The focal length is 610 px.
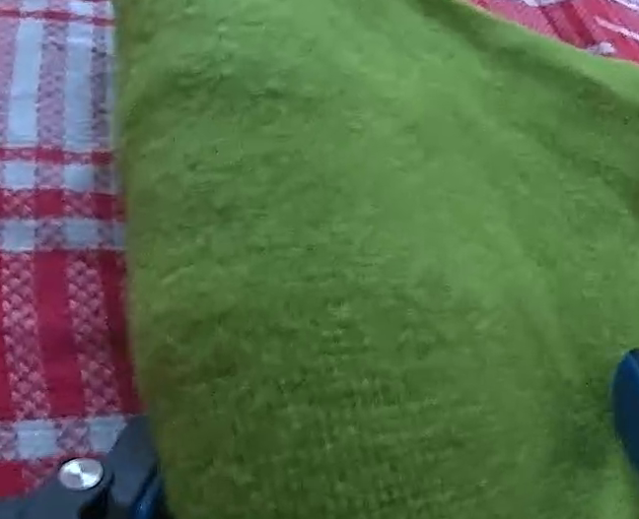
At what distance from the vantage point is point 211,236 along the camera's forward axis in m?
0.08

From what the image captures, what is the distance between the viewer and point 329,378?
0.250 feet

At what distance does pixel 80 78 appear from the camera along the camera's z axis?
0.424 feet

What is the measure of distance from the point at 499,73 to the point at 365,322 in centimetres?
8.7

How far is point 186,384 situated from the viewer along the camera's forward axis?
0.08 meters

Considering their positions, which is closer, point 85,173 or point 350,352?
point 350,352

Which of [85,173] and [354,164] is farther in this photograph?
[85,173]

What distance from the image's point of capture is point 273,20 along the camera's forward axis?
101 millimetres

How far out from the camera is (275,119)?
91mm

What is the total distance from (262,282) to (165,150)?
1.08 inches

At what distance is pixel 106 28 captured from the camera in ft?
0.46

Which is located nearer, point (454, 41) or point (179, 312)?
point (179, 312)

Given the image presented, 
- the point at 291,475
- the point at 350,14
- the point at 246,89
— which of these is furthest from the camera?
the point at 350,14

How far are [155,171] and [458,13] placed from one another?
0.299 ft

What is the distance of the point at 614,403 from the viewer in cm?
10.2

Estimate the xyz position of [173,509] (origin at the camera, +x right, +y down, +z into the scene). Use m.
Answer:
(-0.021, 0.034, 0.076)

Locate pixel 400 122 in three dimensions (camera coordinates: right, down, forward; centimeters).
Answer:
(1.4, -2.5, 10.6)

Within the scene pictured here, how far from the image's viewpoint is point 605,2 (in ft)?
1.04

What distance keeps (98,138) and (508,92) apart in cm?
9.6

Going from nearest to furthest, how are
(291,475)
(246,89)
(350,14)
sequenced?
(291,475), (246,89), (350,14)

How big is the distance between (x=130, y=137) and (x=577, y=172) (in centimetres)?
10.0

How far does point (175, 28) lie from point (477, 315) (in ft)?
0.23

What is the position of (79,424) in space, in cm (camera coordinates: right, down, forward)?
(-4.2, 2.9, 9.6)
